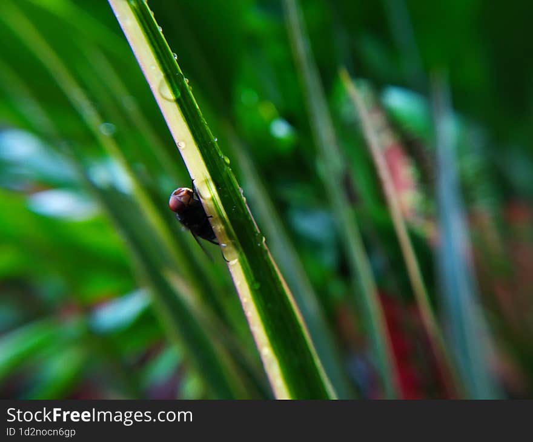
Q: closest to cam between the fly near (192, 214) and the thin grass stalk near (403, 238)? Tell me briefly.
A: The fly is closest.
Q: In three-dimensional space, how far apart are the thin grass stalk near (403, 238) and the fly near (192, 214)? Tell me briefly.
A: The distance is about 4.4 cm.
